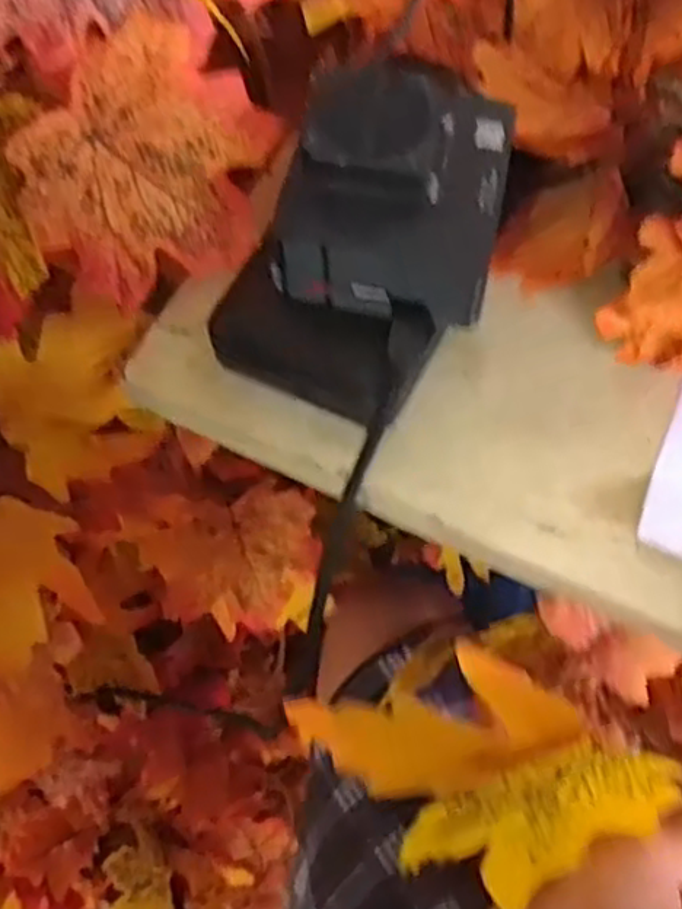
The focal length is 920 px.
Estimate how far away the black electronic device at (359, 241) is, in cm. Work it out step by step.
Edges: (454, 74), (303, 401)
True size: about 12.5 cm
Size in pixels = sqrt((454 - 303)^2 + (401 - 74)^2) = 360 px
Depth = focal length * true size / size in pixels = 920 * 12.5 / 360 = 31.9 cm
